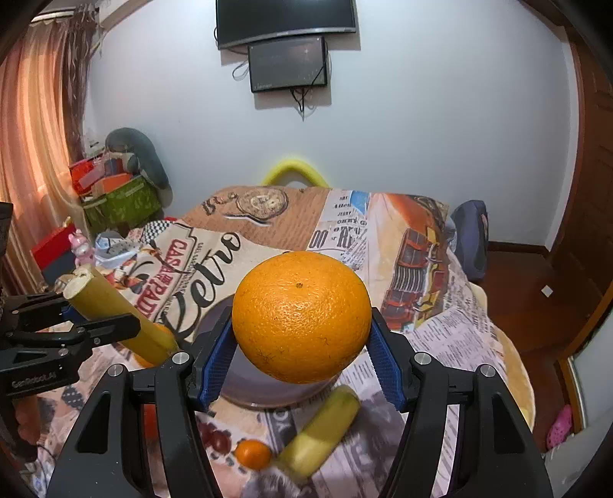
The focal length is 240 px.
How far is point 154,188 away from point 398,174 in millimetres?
1579

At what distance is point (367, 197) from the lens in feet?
1.782

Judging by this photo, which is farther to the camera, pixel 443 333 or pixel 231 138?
pixel 231 138

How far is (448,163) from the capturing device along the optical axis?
1069 millimetres

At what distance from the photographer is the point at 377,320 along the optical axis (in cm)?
9.7

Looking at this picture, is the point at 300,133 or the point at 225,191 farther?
the point at 300,133

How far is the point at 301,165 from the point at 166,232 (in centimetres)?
92.3

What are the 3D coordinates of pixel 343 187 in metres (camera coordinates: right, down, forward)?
(0.248, -0.371, 1.280)

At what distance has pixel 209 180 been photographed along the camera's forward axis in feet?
4.510

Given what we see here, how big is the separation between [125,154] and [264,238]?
4.495ft

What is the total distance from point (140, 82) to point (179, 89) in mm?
383

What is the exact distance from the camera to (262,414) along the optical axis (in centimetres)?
20.8

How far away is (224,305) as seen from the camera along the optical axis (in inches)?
12.76

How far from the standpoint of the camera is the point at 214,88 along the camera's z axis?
1.042 meters

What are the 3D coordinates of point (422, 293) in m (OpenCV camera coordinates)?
(0.197, 0.063, 0.341)

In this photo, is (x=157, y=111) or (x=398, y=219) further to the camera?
(x=157, y=111)

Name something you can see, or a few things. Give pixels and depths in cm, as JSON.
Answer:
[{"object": "small tangerine", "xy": [253, 454], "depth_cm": 15.2}]

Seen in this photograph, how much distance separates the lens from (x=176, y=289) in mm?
380
